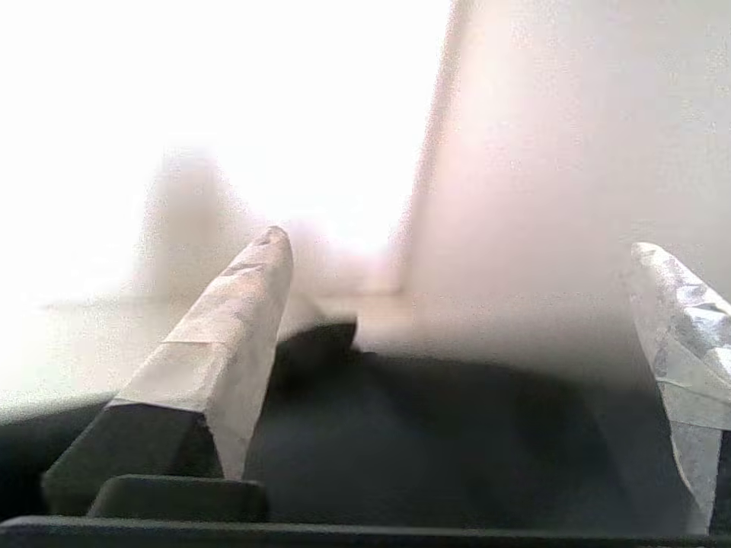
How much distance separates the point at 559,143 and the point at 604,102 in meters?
0.04

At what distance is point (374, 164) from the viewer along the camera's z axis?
0.44m

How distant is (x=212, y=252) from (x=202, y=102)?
12.7cm

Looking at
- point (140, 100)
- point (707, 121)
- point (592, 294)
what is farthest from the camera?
point (140, 100)

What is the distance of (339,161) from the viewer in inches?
17.06

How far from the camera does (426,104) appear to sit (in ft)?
1.40

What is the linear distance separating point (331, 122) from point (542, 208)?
0.634ft

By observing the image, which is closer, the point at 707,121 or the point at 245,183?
the point at 707,121

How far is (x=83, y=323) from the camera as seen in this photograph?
17.24 inches

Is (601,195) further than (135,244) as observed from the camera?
No

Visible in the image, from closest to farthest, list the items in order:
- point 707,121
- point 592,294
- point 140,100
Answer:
point 707,121
point 592,294
point 140,100

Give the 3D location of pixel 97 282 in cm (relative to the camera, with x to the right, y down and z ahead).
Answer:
(-22.1, 0.7, 43.0)

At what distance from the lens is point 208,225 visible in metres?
0.43

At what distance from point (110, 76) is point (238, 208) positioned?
5.09 inches

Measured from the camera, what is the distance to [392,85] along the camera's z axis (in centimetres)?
41.1

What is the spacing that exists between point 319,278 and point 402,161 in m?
0.14

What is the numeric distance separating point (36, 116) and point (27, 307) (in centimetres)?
15.9

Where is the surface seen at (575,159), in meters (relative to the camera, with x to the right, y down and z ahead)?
(0.127, -0.070, 0.286)

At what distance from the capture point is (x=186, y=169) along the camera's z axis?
0.40 m

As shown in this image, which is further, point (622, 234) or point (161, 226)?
point (161, 226)

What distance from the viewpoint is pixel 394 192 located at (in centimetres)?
46.2

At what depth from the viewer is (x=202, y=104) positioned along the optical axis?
38.1 cm

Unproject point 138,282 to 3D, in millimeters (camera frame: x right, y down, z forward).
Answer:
(-193, 8, 440)
